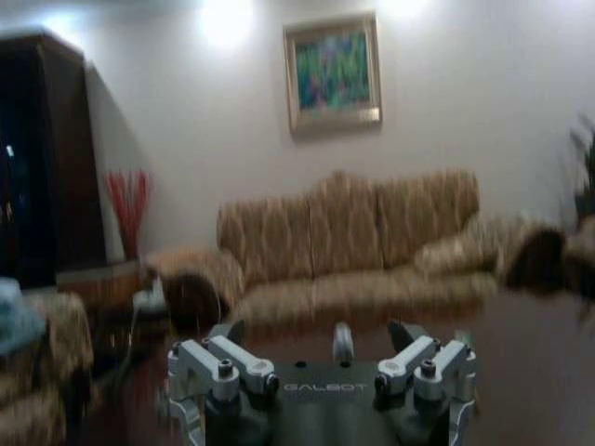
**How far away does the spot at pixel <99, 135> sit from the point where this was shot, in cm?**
roughly 272.1 cm

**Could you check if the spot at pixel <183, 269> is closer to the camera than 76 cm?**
nope

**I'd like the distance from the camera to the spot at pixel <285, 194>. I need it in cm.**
roughly 264.4 cm

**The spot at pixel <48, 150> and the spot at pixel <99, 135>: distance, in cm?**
roughly 46.2 cm

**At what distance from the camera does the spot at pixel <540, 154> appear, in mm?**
roughly 2503 mm

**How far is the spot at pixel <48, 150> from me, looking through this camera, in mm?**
roughly 2318 mm

